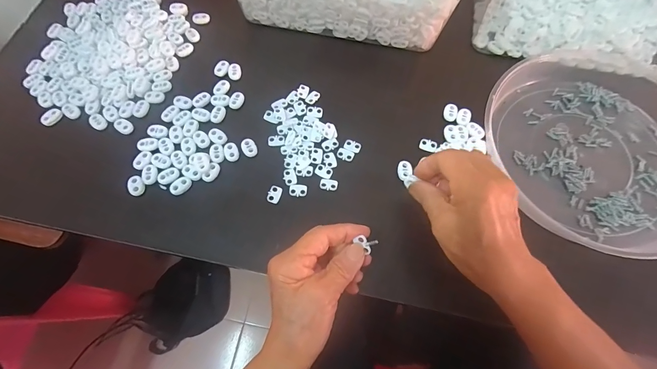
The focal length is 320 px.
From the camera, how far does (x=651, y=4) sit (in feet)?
1.462

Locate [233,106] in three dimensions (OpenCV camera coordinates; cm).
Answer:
(-11.2, -9.2, 38.0)

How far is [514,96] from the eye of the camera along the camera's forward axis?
0.390 m

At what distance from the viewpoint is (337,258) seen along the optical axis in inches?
10.73

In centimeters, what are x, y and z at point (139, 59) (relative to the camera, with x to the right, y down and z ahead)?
(-23.0, -15.2, 39.1)

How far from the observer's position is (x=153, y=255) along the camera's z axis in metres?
0.943

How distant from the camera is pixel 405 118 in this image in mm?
454

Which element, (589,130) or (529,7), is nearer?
(589,130)

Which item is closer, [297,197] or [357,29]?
[297,197]

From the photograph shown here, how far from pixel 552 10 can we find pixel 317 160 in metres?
0.379

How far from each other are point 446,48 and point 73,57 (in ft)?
1.557

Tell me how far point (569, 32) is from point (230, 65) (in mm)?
432

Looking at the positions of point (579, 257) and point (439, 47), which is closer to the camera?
point (439, 47)

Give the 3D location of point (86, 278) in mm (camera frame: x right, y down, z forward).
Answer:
(-585, 229, 778)

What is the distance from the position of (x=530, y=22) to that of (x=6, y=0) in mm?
948

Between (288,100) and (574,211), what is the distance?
333mm

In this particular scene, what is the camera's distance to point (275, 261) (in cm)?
25.1

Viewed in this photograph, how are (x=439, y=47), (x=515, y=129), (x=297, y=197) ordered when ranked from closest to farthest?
1. (x=297, y=197)
2. (x=515, y=129)
3. (x=439, y=47)

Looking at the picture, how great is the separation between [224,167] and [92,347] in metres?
0.855

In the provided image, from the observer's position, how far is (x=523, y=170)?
0.354 meters

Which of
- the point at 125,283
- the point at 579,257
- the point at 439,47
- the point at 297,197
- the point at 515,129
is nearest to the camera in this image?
the point at 297,197

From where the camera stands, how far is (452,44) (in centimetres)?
42.2

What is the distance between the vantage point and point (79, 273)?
29.71 inches
